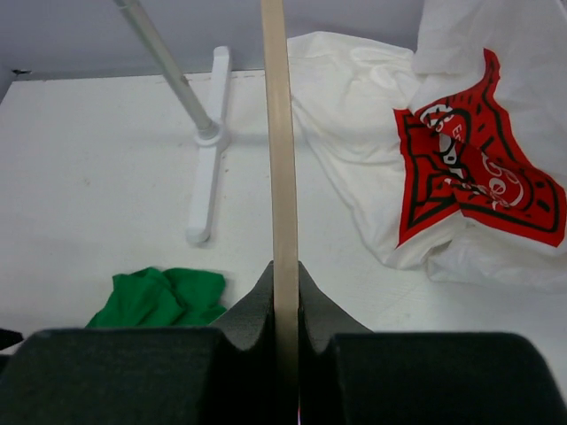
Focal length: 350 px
(1) The spot at pixel <316, 69> is less than 10 inches from camera, true?
A) No
B) Yes
Solution: A)
(2) how much deeper in the frame is the spot at pixel <125, 293> than the spot at pixel <138, 332>
A) 17.1 inches
B) 10.8 inches
C) 6.8 inches
D) 27.0 inches
Solution: A)
(3) Depth to the spot at pixel <124, 319>, please.
A) 26.7 inches
B) 11.7 inches
C) 7.7 inches
D) 17.6 inches
Solution: D)
(4) Estimate how far from the lens the spot at pixel <492, 20> is.
A) 5.2 inches
B) 8.4 inches
C) 13.4 inches
Solution: C)
(5) Would the spot at pixel <170, 192> be more than 42 inches from the camera in this shot?
A) No
B) Yes
Solution: A)
(6) Distance of the spot at pixel <125, 293> relative to the spot at pixel <316, 69>?
A) 17.6 inches
B) 10.0 inches
C) 31.0 inches
D) 5.6 inches
Solution: A)
(7) So how far away from us is the spot at pixel <355, 119> in this picture?
A) 5.3 inches
B) 2.7 inches
C) 20.8 inches
D) 10.5 inches
Solution: C)
